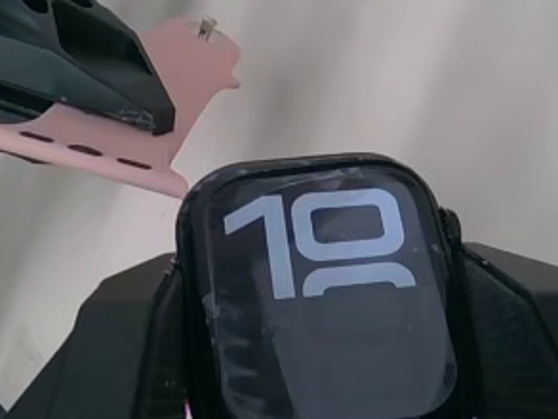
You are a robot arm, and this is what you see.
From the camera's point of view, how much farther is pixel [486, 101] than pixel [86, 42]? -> 5.5 cm
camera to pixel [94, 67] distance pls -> 11.3 cm
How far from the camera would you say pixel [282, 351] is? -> 9.1 cm
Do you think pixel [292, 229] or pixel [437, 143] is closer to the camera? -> Pixel [292, 229]
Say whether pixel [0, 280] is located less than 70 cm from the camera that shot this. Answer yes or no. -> Yes
